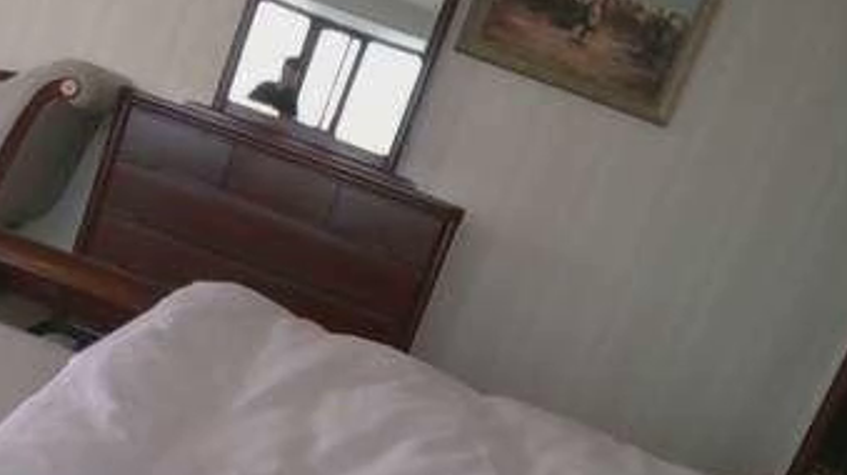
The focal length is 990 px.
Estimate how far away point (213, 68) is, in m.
3.548
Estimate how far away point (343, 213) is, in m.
3.142
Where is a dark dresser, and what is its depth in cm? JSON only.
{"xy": [203, 193], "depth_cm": 316.0}
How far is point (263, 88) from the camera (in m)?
3.530
